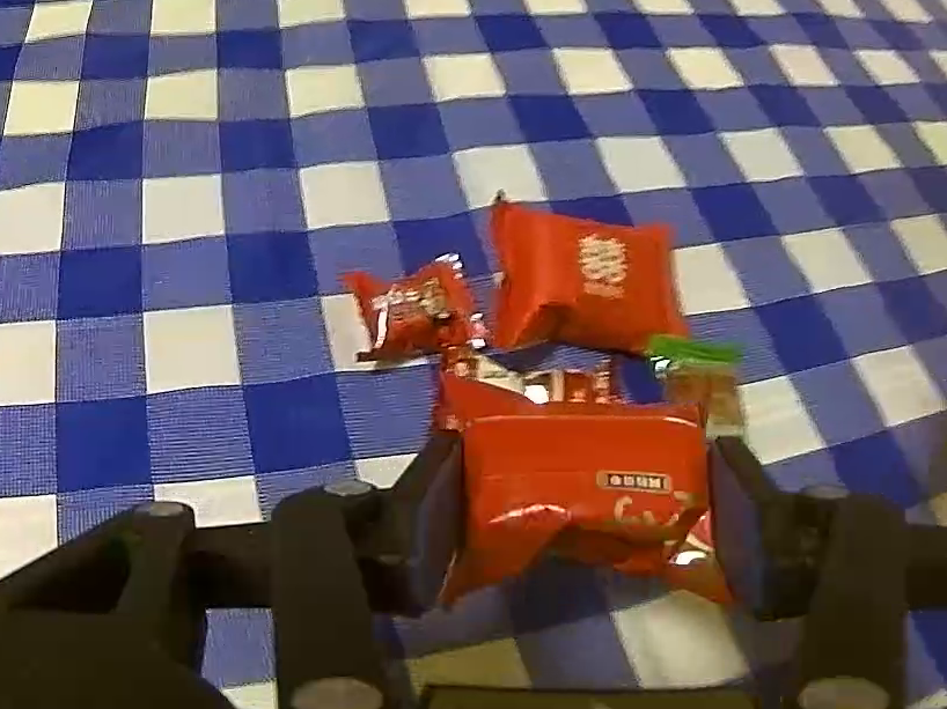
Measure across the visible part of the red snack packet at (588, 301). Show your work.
Physical span ≈ 3.6 cm
Opposite edges: (587, 346), (590, 221)
Span in the image = √((590 - 587)² + (346 - 221)²) = 125 px
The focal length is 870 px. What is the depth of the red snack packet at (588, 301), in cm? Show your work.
Distance from the camera = focal length × physical span / span in the image = 870 × 3.6 / 125 = 25.1 cm
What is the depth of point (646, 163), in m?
0.320
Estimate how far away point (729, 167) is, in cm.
33.0
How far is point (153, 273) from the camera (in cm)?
23.6
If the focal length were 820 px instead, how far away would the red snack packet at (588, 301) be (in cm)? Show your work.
Distance from the camera = focal length × physical span / span in the image = 820 × 3.6 / 125 = 23.6 cm
